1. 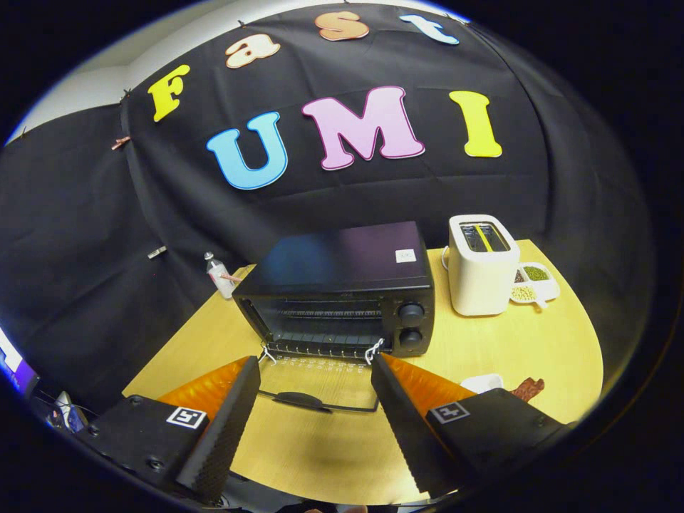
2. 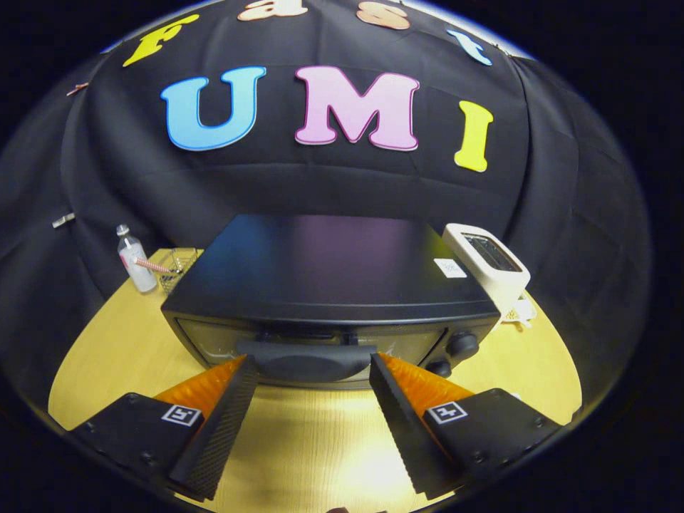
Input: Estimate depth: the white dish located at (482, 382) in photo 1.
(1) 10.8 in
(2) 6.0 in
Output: 1
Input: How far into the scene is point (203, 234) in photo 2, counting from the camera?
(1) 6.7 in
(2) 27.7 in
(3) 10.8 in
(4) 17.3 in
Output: 2
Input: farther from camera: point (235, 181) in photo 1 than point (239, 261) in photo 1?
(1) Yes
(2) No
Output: 2
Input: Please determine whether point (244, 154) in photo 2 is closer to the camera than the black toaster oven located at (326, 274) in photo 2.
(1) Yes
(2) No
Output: 2
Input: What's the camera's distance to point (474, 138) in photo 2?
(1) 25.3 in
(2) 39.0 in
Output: 1
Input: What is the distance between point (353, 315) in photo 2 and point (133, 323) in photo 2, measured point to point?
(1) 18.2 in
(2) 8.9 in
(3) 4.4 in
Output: 1
